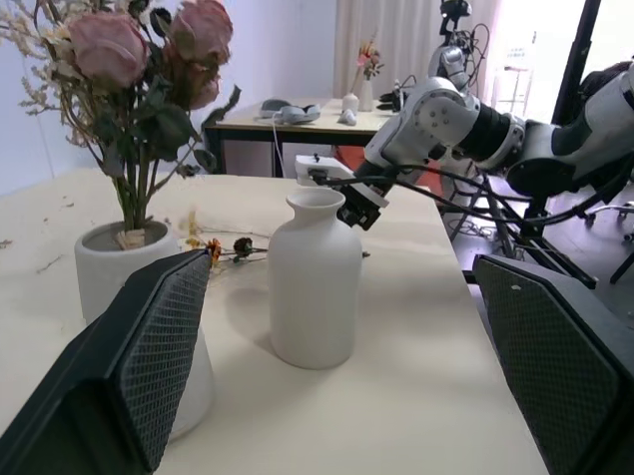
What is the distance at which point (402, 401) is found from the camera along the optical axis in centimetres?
28.0

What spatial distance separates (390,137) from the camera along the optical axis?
0.417 meters

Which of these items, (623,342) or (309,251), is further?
(309,251)

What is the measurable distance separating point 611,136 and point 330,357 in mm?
317

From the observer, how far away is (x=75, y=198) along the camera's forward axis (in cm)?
68.6

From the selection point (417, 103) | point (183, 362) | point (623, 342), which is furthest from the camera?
point (417, 103)

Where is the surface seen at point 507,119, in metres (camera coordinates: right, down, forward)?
(0.193, -0.120, 0.397)

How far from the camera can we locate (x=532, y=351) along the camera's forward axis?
7.6 cm

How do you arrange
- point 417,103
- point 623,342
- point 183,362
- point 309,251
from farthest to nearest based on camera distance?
point 417,103 > point 309,251 > point 183,362 > point 623,342

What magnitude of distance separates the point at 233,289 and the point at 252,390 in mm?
145

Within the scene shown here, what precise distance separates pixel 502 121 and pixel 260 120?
1050mm

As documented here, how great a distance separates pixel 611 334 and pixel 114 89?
21.8cm

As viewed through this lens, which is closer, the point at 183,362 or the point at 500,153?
the point at 183,362

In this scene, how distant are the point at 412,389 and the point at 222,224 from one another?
0.377 m

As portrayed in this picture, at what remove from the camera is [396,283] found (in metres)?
0.420

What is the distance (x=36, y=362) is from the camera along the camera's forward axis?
30.7 centimetres

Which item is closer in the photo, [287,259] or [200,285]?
[200,285]

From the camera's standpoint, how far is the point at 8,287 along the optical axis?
40.8cm

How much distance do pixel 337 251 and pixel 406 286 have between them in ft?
0.552

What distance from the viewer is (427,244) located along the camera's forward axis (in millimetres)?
496

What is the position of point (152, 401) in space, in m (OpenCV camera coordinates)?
(-0.028, 0.028, 0.067)

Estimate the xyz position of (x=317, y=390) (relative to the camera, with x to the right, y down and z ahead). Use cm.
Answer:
(0.1, 11.4, 29.1)

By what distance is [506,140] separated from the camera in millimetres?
395
